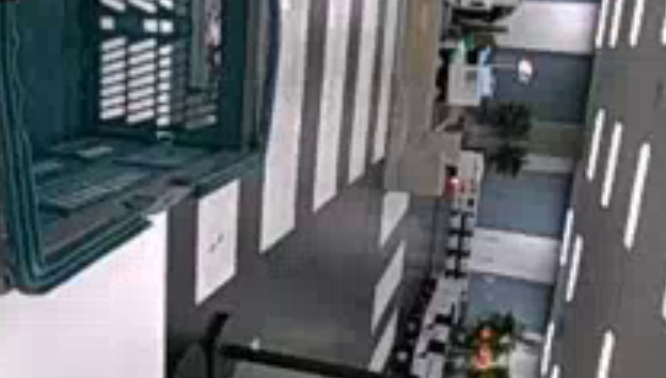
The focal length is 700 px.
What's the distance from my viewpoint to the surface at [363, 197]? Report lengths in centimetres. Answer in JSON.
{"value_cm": 592.9}
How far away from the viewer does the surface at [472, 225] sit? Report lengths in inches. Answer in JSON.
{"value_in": 535.2}
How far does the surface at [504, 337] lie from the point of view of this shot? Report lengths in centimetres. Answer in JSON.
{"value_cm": 1071.0}
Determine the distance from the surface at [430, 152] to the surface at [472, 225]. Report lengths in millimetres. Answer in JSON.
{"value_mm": 6827}
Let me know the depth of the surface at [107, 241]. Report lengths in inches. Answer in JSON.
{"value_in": 12.9}
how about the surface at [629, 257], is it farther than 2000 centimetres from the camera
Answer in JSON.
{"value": false}
